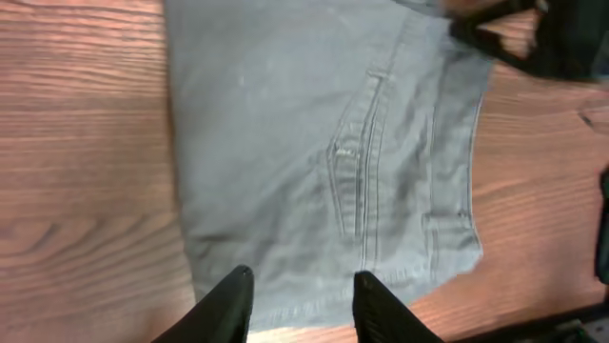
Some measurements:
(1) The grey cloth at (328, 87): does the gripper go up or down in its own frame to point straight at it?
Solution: up
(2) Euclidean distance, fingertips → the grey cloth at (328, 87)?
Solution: 20.0 cm
